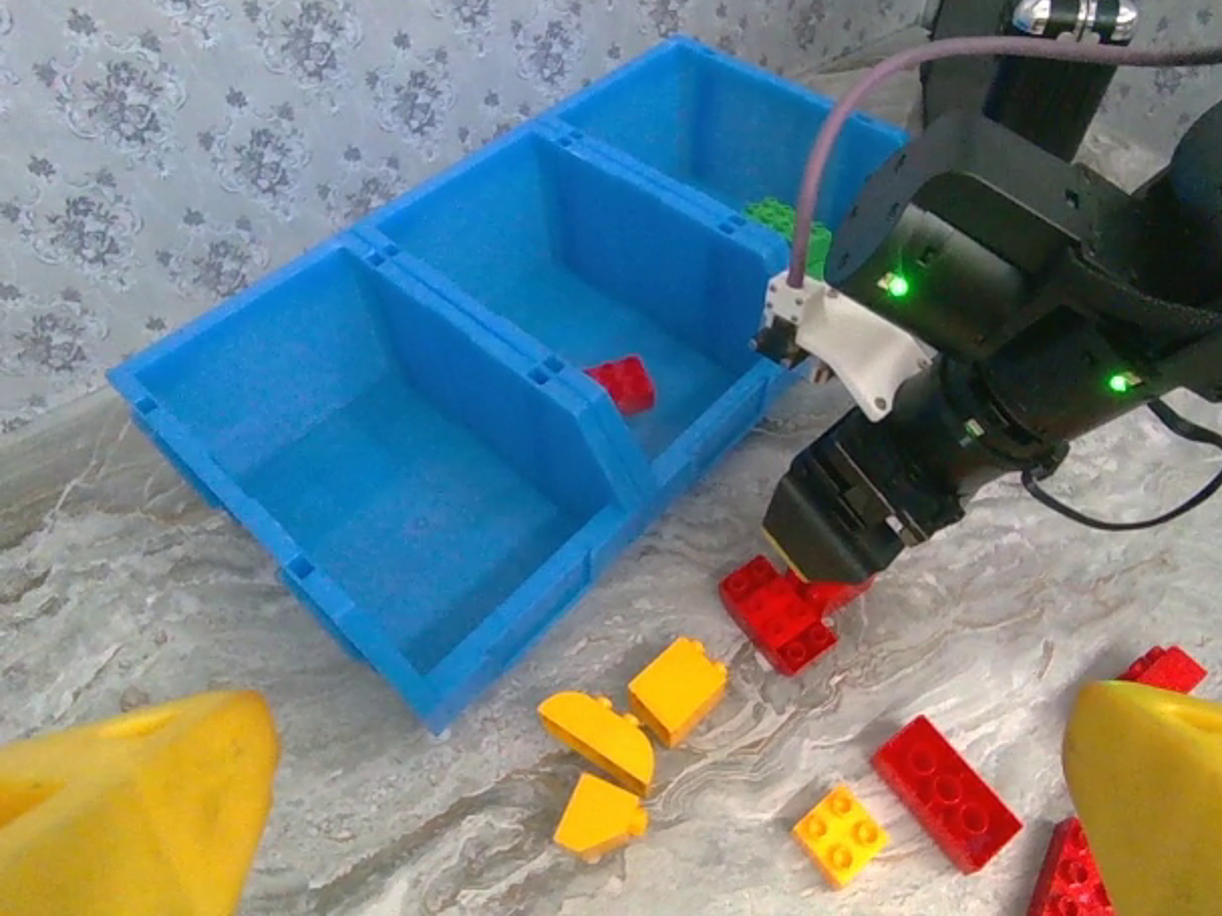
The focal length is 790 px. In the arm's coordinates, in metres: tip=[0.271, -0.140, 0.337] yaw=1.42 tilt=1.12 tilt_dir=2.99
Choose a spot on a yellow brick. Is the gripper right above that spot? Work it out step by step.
Yellow brick: at (838, 834)
Spot straight below the gripper: below the picture
Error right in the picture ≈ 0.076 m
Error up in the picture ≈ 0.050 m
Picture right, in the arm's axes = (cos(yaw), sin(yaw)) = (cos(1.42), sin(1.42)) = (0.150, 0.989)
Picture up, in the arm's axes = (-sin(yaw), cos(yaw)) = (-0.989, 0.150)
Move = error right * picture right + error up * picture up = 0.076 * (0.150, 0.989) + 0.050 * (-0.989, 0.150) = (-0.038, 0.083) m
New position = tip + move = (0.271, -0.140) + (-0.038, 0.083) = (0.233, -0.057) m
Distance to move = sqrt((-0.038)^2 + 0.083^2) = 0.091 m
Lined up (within 0.02 m)? 0.091 >= 0.02, so no
